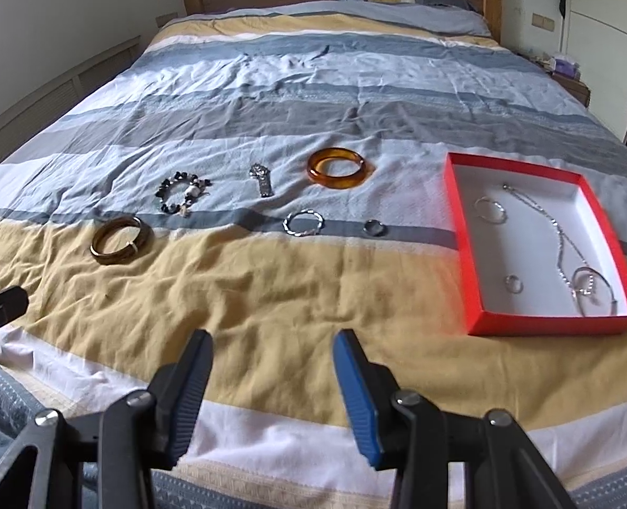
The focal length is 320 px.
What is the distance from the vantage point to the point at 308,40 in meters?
0.982

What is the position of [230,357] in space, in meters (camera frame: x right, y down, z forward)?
(-0.062, 0.079, 0.234)

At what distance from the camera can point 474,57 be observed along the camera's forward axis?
33.89 inches

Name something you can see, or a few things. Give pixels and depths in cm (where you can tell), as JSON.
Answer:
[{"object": "beaded bracelet", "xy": [181, 195]}, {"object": "silver watch", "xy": [261, 179], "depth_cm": 38.5}, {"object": "amber bangle", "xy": [338, 168]}, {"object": "small ring", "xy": [374, 228]}, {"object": "red box", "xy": [462, 240], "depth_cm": 27.6}, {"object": "silver bracelet", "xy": [304, 221]}]

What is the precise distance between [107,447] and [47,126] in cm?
182.5

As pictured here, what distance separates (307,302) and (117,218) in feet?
0.866

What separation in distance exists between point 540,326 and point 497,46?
1.431 meters

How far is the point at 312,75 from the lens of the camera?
0.671 m

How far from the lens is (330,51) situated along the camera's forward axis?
85.1cm

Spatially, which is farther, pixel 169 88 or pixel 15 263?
pixel 169 88

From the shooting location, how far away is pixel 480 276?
274 mm

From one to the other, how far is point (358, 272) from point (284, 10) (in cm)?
150.0

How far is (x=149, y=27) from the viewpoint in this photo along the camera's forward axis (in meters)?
1.579

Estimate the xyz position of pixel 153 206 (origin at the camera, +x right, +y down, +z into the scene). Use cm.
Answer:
(-19.9, -6.1, 36.6)

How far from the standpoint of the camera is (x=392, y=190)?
35.9 centimetres

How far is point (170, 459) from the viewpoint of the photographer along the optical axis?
5.9cm

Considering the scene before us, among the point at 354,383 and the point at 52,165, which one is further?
the point at 52,165
